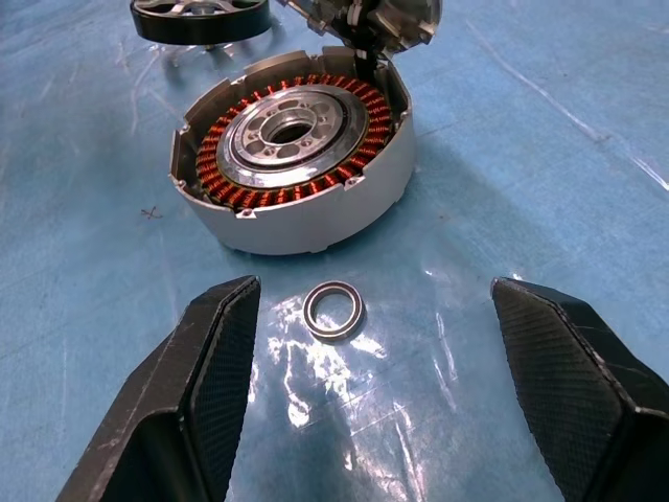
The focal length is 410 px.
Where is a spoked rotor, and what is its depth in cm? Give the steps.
Location: (198, 18)
Endpoints: (134, 23), (270, 23)
Span in the image = 270 - 134 = 136 px
Physical span ≈ 7.6 cm
Distance from the camera = focal length × physical span / span in the image = 410 × 7.6 / 136 = 22.9 cm
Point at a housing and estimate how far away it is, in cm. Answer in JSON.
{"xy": [293, 157], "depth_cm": 14.4}
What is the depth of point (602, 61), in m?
0.18
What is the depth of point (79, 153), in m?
0.23
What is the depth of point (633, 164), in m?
0.14
